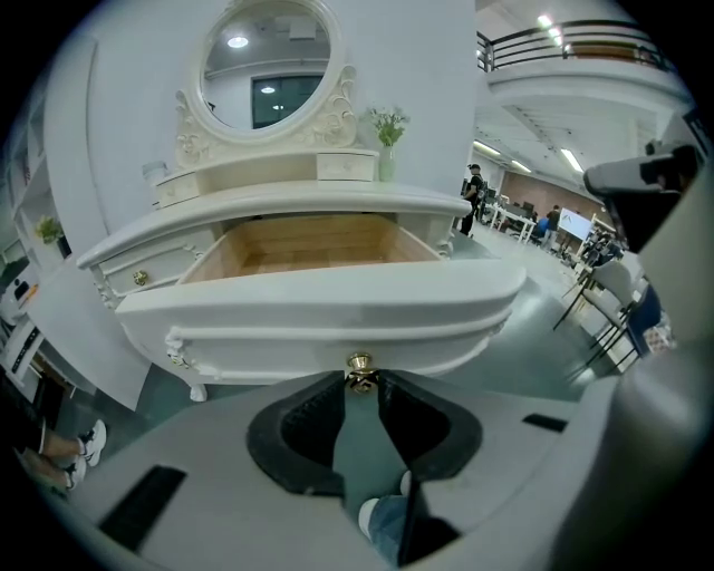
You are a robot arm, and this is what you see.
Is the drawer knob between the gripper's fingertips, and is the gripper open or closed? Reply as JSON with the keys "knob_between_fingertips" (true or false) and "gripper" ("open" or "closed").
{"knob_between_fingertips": true, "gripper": "closed"}

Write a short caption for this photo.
Robot gripper at a white vanity drawer

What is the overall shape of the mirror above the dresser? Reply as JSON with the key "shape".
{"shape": "oval"}

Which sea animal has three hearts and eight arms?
An octopus has three hearts and eight arms.

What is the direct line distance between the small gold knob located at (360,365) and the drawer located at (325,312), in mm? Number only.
42

